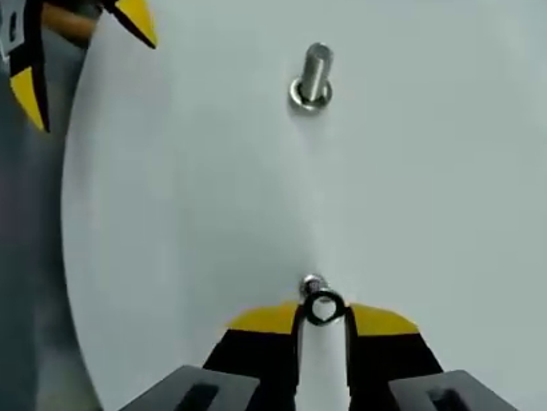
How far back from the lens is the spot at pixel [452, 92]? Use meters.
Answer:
0.240 m, roughly.
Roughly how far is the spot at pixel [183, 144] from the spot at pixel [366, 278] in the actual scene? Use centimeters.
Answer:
roughly 18.1 cm
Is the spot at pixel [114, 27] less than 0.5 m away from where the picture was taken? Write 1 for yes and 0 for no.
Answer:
1
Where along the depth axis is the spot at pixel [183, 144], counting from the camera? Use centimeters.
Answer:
Its depth is about 22.4 cm.
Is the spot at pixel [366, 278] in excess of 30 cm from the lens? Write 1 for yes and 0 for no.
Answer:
0
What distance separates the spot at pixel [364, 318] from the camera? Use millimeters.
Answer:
It's roughly 97 mm from the lens.
